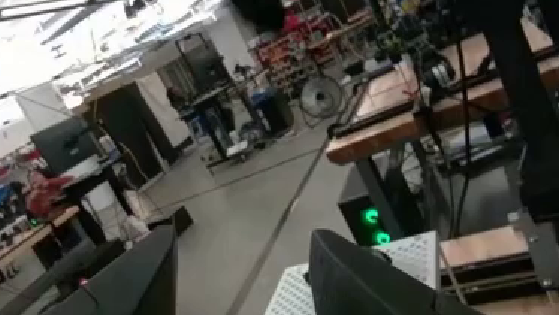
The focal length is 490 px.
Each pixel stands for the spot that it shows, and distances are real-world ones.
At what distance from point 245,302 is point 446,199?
1236 millimetres

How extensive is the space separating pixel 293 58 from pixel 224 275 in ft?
10.052

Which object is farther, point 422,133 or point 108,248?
point 108,248

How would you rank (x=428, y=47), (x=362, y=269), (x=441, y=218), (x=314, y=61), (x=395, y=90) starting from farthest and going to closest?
(x=314, y=61)
(x=441, y=218)
(x=395, y=90)
(x=428, y=47)
(x=362, y=269)

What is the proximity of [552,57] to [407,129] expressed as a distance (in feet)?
1.446

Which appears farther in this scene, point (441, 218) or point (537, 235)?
point (441, 218)

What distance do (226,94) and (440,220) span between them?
3.606 metres

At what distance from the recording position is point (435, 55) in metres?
1.570

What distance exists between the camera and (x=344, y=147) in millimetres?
1712

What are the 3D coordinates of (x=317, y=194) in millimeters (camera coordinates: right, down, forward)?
(284, 296, 3895)

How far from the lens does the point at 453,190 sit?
9.017 feet

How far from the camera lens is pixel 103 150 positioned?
4066 mm

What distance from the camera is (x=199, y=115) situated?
18.343 ft

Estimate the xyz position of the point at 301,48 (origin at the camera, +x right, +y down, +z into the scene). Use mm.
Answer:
(218, -1207, 5497)

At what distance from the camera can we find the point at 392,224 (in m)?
1.951

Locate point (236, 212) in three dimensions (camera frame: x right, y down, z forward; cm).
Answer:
(-40.2, 50.8, 442.8)

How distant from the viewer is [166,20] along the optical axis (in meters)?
5.348

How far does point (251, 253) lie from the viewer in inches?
135.42

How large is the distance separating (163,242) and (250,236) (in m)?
3.687

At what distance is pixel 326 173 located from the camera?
4.284 meters

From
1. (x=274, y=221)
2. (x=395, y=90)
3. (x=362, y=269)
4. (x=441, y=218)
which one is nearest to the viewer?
(x=362, y=269)

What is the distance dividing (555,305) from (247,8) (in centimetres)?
54.7

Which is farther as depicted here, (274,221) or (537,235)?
(274,221)
